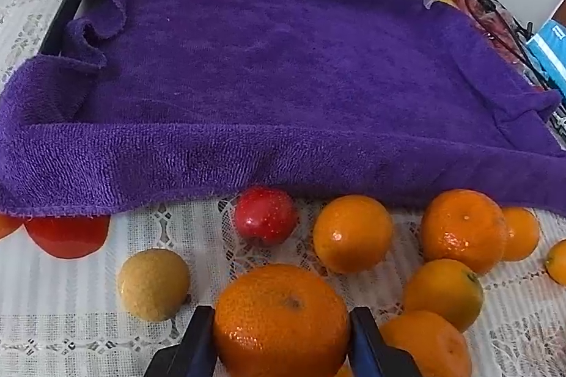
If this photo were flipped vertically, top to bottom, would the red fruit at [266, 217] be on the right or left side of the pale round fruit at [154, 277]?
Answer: right
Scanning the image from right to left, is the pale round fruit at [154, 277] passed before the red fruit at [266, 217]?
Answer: no
